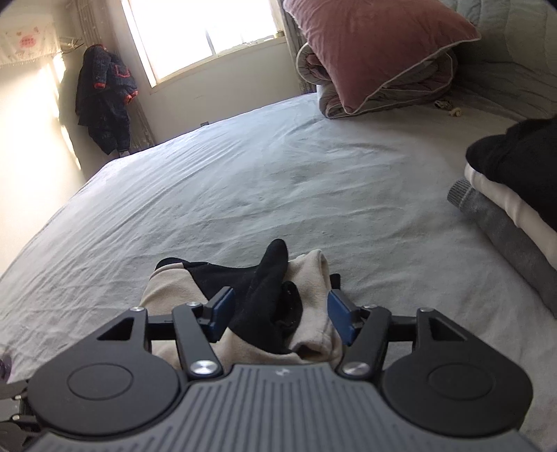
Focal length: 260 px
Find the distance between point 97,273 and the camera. approximately 401 mm
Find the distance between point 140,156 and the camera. approximately 1312 mm
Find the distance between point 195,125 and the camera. approximately 2340 mm
